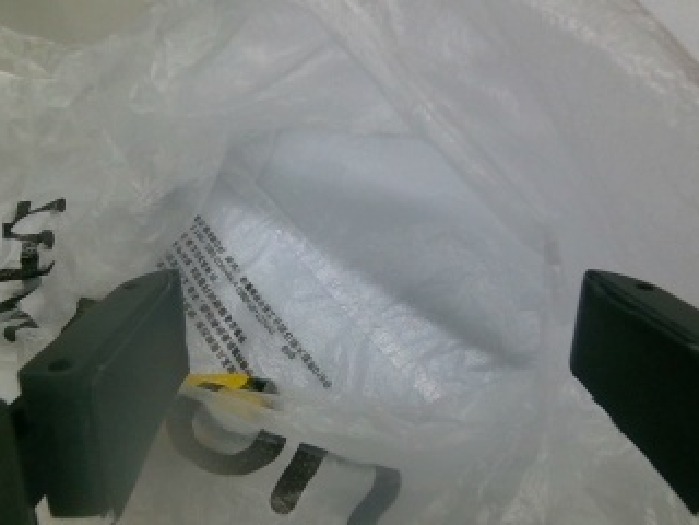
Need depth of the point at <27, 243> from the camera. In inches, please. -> 7
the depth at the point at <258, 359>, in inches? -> 7
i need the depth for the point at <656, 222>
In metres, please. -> 0.20
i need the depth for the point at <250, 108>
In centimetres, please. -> 24
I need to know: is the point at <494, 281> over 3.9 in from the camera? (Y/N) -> Y.
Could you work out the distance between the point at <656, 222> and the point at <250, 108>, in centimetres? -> 19
